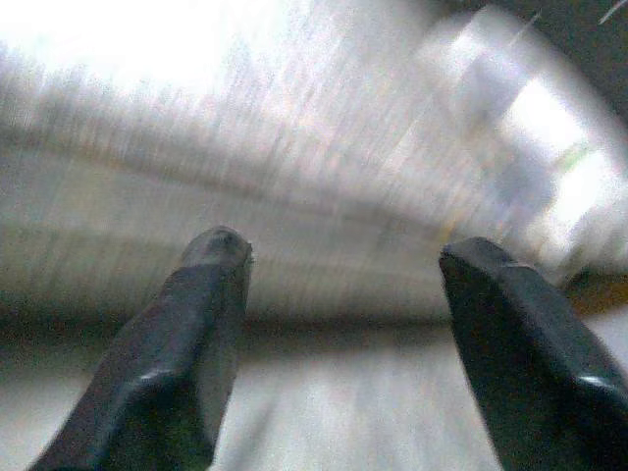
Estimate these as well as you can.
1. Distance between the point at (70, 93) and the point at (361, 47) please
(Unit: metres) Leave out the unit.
0.424
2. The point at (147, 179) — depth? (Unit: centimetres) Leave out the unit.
27.0
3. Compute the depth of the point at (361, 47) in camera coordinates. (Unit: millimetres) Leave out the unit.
549
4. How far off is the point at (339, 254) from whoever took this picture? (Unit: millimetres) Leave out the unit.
444
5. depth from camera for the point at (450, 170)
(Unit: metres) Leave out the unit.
0.523
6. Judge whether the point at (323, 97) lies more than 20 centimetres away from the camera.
yep
